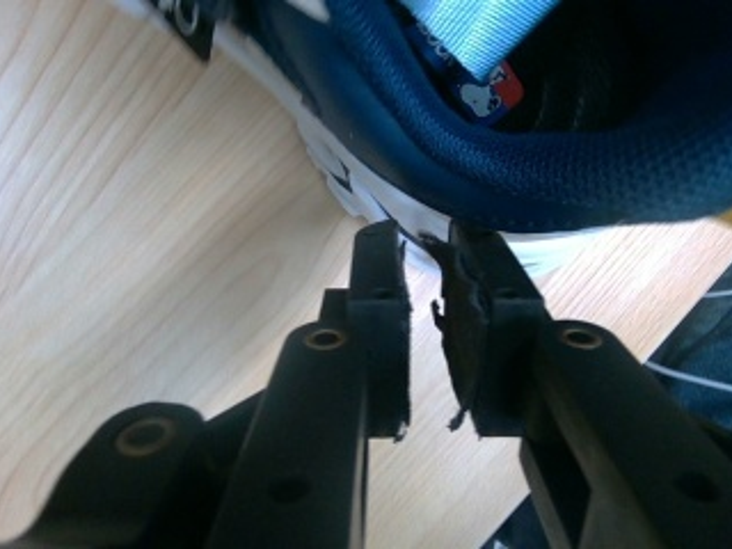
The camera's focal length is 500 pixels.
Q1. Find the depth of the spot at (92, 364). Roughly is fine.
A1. 15 cm.

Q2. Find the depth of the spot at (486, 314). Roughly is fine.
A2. 8 cm.

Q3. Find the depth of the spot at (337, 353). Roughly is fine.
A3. 7 cm.

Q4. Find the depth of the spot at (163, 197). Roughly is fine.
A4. 14 cm.

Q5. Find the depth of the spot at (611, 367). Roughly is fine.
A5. 7 cm.

